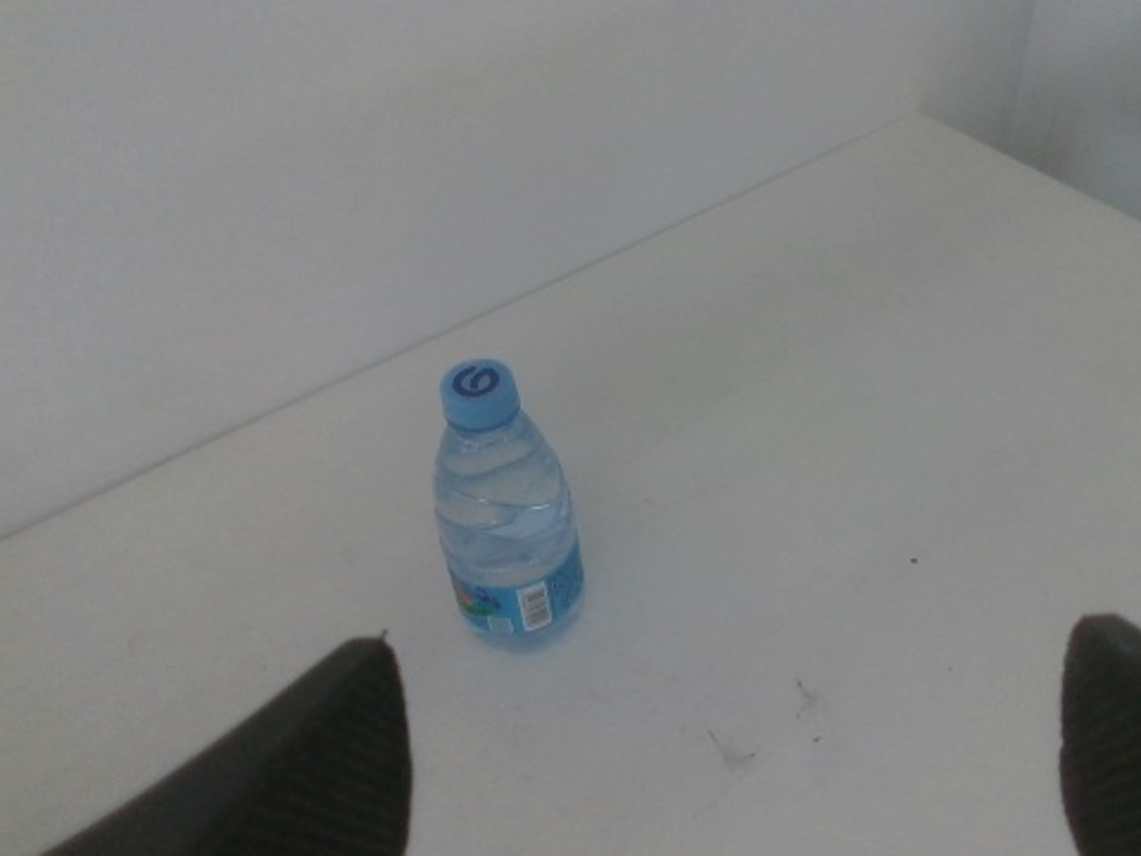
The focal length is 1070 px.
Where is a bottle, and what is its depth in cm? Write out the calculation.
Position in the image: (507, 507)
Edges: (435, 508), (569, 490)
Size in pixels = √((569 − 435)² + (508 − 490)²) = 135 px
Real size ≈ 6.1 cm
Distance = focal length × real size / size in pixels = 1070 × 6.1 / 135 = 48.3 cm
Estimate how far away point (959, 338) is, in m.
0.68
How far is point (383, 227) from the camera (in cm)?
65.1
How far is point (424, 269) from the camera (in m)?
0.69
